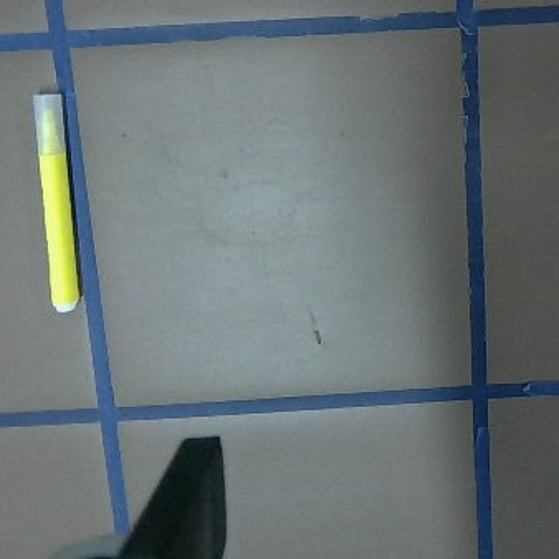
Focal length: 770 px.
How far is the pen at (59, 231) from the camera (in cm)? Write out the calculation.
True size ≈ 13.2 cm
Edges: (47, 95), (66, 311)
Size in pixels = √((66 − 47)² + (311 − 95)²) = 217 px
Depth = focal length × true size ÷ size in pixels = 770 × 13.2 ÷ 217 = 46.8 cm
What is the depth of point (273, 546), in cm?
51.9
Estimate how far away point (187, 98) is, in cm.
45.9
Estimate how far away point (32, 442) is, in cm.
49.9
